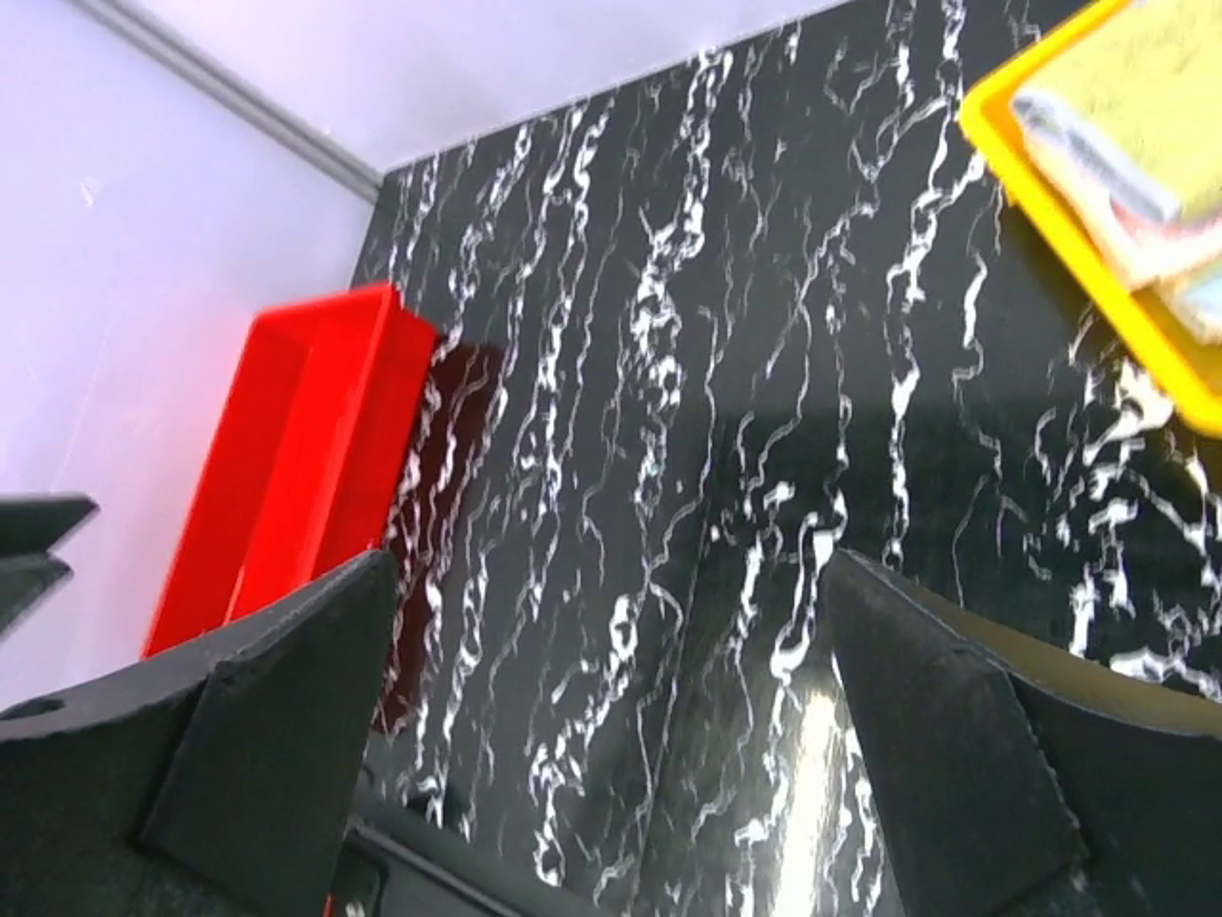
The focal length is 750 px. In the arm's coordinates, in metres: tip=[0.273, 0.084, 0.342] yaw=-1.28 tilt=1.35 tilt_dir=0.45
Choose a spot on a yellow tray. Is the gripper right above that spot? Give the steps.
Yellow tray: at (1180, 363)
Spot straight below the gripper: (980, 710)
Offset right in the picture ≈ 0.126 m
Offset up in the picture ≈ 0.135 m
Picture right, in the arm's axes = (cos(yaw), sin(yaw)) = (cos(-1.28), sin(-1.28)) = (0.287, -0.958)
Picture up, in the arm's axes = (-sin(yaw), cos(yaw)) = (0.958, 0.287)
Move = offset right · picture right + offset up · picture up = 0.126 · (0.287, -0.958) + 0.135 · (0.958, 0.287) = (0.165, -0.082) m
Goal = tip + move = (0.273, 0.084) + (0.165, -0.082) = (0.438, 0.002) m
Length of the move = √(0.165² + (-0.082)²) = 0.184 m
Lined up (within 0.02 m)? 0.184 ≥ 0.02, so no
